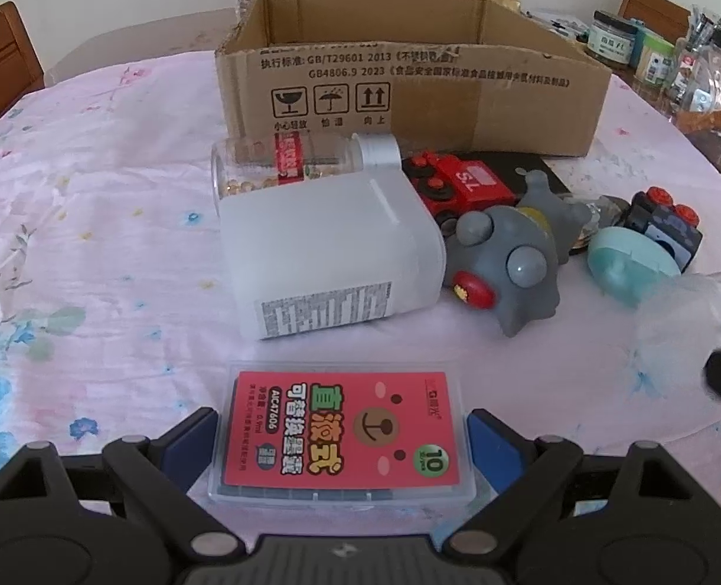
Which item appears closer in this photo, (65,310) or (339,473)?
(339,473)

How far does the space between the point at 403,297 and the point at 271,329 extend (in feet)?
0.175

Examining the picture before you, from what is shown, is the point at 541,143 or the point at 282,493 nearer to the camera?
the point at 282,493

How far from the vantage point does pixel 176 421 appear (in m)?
0.151

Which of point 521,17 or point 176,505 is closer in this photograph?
point 176,505

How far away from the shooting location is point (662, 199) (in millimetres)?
224

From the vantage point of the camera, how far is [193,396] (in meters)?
0.158

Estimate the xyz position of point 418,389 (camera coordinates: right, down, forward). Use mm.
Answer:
(20, 33, 146)

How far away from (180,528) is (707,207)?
40.0 cm

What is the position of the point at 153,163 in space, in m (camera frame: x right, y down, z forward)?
(-0.138, -0.089, 0.264)

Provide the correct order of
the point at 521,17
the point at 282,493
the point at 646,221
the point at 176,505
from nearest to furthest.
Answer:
1. the point at 176,505
2. the point at 282,493
3. the point at 646,221
4. the point at 521,17

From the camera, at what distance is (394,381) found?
148 millimetres

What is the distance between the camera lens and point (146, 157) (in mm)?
269

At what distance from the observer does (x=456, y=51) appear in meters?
0.221

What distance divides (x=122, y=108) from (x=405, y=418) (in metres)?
0.362

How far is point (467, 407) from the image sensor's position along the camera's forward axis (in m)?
0.160

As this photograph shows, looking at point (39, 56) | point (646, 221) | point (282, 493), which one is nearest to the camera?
point (282, 493)

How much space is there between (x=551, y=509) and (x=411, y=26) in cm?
48.4

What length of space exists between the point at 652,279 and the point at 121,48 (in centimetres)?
67.7

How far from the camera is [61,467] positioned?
0.233 feet

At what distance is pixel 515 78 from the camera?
23.7 centimetres

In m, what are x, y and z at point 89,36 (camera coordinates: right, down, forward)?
(-0.866, -0.849, 1.046)

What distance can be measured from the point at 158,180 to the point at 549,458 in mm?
260
